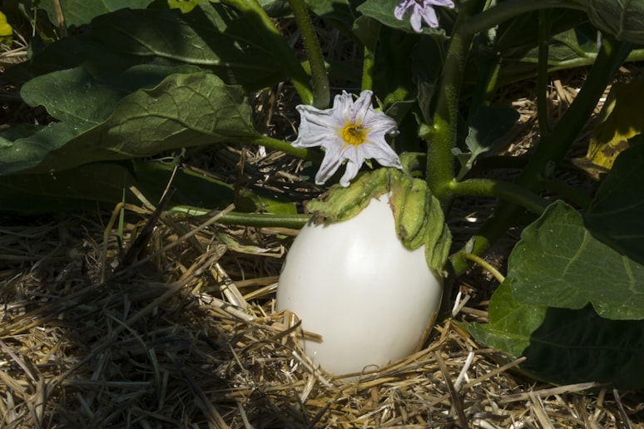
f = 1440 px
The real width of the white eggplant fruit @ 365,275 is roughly 83 mm.
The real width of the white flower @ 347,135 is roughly 52 mm.
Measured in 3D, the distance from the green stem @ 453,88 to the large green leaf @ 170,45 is 180 mm.
